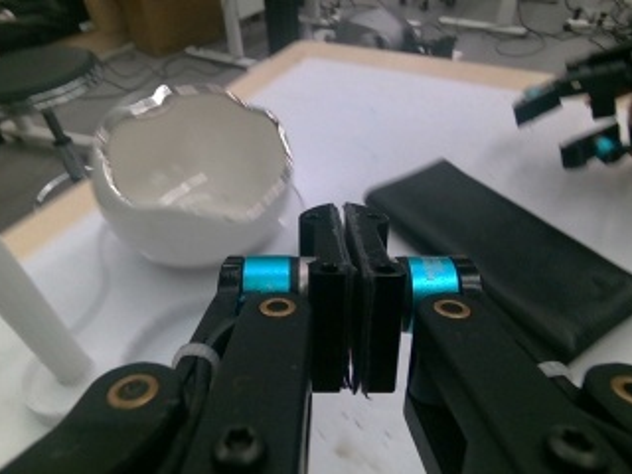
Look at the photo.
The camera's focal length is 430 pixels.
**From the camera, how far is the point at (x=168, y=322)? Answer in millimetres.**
285 mm

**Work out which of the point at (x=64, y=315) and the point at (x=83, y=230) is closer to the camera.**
The point at (x=64, y=315)

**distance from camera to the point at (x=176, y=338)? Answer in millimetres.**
280 mm

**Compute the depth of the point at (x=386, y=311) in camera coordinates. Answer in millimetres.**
85 mm

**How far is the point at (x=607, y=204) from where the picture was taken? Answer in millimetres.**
366 mm

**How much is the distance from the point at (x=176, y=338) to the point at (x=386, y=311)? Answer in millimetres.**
229 mm

